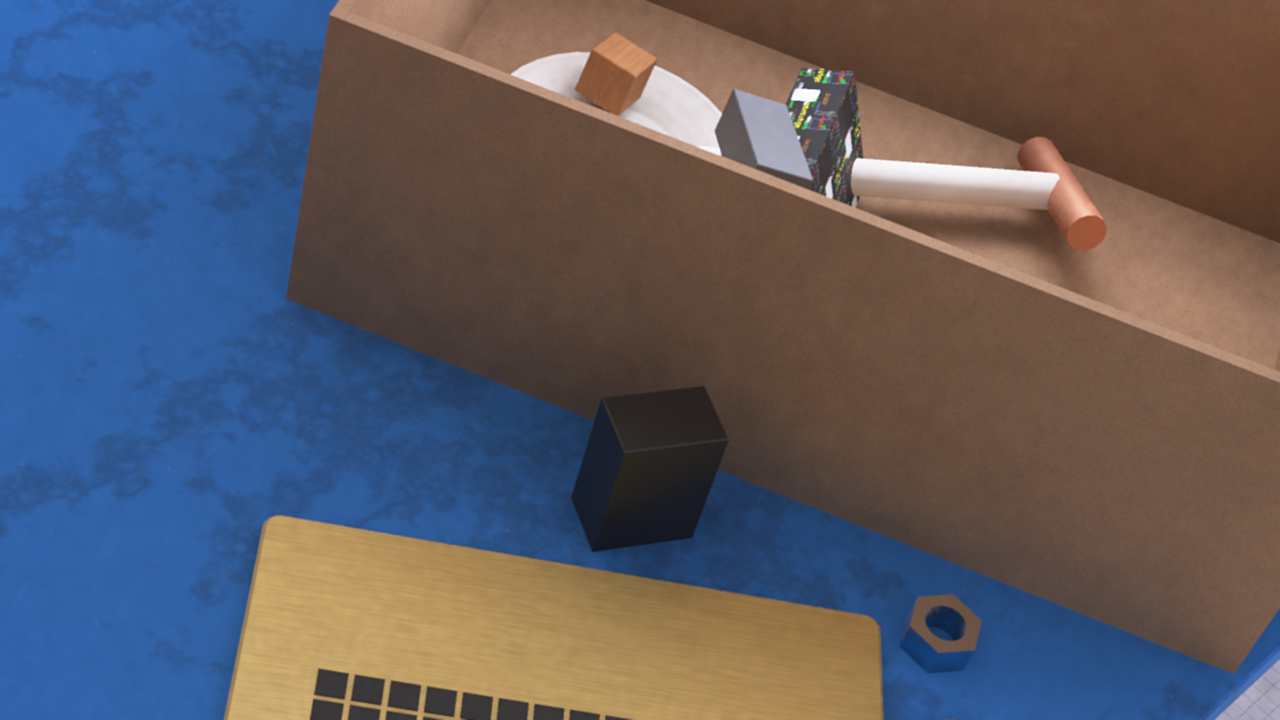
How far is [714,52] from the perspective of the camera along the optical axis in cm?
163.5

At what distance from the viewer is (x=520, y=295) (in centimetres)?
133.1

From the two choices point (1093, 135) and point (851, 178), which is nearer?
point (851, 178)

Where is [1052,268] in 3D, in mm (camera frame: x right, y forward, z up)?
(276, 1557, 61)

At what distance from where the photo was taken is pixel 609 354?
52.75 inches

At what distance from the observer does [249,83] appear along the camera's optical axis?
151.4 centimetres

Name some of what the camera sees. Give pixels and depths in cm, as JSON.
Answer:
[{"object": "block", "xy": [615, 74], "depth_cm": 152.6}]

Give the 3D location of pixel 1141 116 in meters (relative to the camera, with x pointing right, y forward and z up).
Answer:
(0.343, 1.593, 0.167)

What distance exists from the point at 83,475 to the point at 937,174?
1.943 feet

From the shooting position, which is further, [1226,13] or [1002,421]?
[1226,13]

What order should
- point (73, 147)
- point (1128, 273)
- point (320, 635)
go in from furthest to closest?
point (1128, 273), point (73, 147), point (320, 635)

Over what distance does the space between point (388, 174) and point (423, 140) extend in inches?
1.46

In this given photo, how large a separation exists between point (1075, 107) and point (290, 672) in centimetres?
71.1

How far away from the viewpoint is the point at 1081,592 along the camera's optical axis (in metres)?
1.349

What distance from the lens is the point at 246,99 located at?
150.3 cm

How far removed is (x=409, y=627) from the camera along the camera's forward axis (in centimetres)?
123.7

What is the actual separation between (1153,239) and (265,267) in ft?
2.005

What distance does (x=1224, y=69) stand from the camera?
1.548 metres
